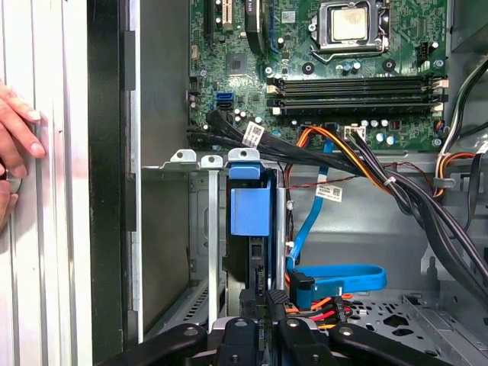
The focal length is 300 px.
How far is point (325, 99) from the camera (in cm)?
28.5
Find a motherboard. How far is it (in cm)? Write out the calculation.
Location: (346, 66)
Edges: (190, 75), (445, 75)
Apparent size = 445 - 190 = 255 px
True size ~ 24.4 cm
Depth = focal length * true size / apparent size = 300 * 24.4 / 255 = 28.7 cm
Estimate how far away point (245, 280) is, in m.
0.174
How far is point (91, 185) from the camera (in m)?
0.162
